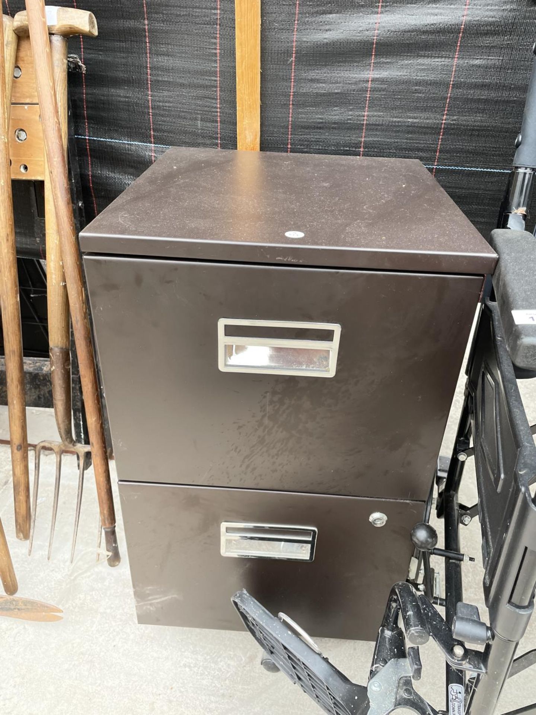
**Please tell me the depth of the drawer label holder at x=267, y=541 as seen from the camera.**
117.2 cm

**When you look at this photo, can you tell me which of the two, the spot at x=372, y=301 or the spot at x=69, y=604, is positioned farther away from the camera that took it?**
the spot at x=69, y=604

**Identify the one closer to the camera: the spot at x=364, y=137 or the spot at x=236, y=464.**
the spot at x=236, y=464

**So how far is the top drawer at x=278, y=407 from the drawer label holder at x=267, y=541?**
25.7 cm

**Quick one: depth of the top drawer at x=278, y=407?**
103.9 cm

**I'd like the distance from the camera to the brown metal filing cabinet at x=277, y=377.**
100.9 cm

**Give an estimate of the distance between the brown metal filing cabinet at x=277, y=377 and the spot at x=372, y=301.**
16.7 cm

